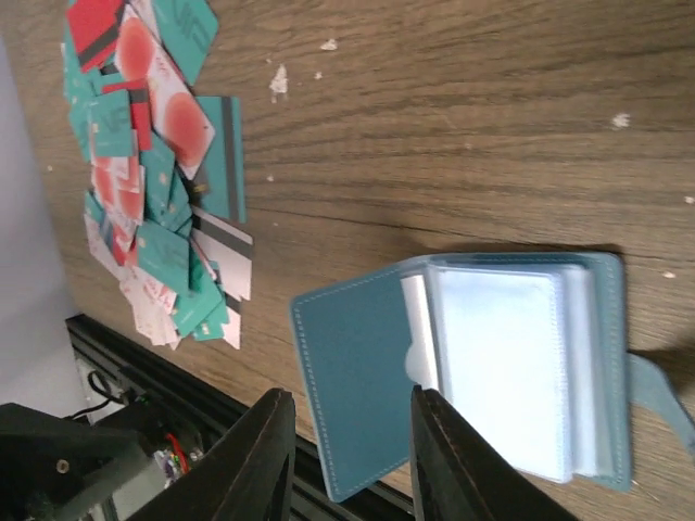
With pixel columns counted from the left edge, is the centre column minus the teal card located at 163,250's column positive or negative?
positive

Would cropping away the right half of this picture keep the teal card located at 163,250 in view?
yes

